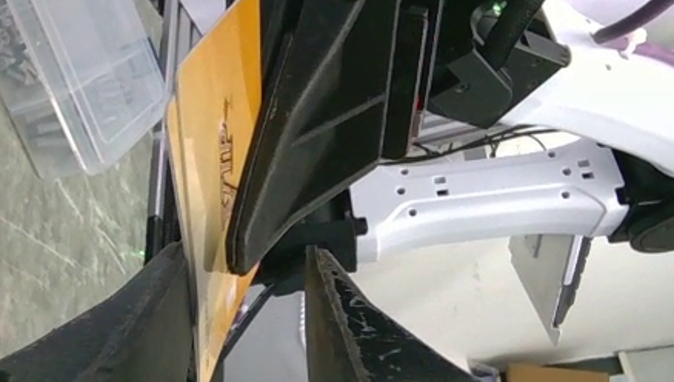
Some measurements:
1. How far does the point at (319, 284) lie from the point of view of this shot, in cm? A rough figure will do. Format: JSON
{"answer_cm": 12}
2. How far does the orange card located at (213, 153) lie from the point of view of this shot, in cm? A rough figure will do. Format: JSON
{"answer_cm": 14}
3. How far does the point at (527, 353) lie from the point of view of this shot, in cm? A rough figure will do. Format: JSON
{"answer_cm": 250}
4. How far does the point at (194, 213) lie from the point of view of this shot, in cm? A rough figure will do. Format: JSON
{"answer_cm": 14}
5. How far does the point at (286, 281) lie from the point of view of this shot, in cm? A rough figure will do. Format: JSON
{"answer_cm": 50}
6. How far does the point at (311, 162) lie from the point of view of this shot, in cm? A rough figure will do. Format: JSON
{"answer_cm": 20}
